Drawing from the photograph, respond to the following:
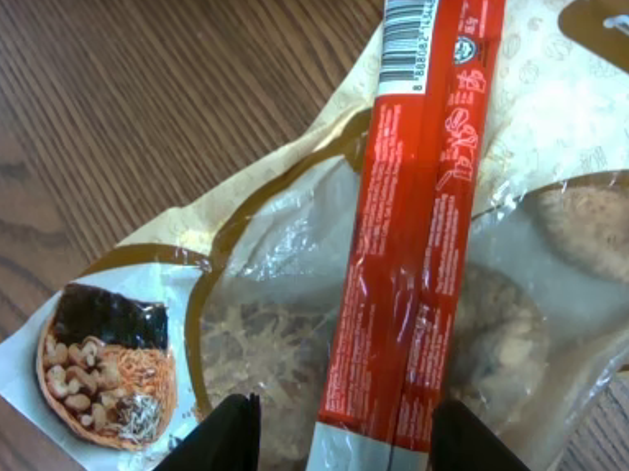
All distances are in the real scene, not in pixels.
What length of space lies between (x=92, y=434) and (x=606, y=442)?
0.436 ft

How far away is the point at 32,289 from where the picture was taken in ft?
0.612

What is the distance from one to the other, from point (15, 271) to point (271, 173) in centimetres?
10.5

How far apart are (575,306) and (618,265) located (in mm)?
13

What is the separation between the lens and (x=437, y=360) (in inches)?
4.47

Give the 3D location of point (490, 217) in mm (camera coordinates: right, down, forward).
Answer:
(43, -4, 127)

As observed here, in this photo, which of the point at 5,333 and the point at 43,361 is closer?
the point at 43,361

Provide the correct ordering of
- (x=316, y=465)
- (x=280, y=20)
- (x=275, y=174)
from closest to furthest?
(x=316, y=465) → (x=275, y=174) → (x=280, y=20)

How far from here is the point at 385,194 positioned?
0.419 ft

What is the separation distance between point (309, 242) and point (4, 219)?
4.74 inches

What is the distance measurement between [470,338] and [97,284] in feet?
0.308

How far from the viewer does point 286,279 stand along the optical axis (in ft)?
0.455

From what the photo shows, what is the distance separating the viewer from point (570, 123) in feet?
0.400

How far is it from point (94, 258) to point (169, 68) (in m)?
0.069

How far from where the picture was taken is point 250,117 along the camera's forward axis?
0.573ft

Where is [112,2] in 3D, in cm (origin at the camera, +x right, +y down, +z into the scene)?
(-7.2, -8.4, 19.4)

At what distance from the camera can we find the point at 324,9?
6.82 inches

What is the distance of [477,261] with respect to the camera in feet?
0.420

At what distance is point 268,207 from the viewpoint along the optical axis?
142mm

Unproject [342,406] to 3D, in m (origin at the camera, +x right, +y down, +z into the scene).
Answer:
(0.006, 0.038, 0.118)

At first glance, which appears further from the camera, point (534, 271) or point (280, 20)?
point (280, 20)

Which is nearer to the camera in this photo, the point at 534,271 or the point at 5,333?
the point at 534,271

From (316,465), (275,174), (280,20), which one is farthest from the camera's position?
(280,20)
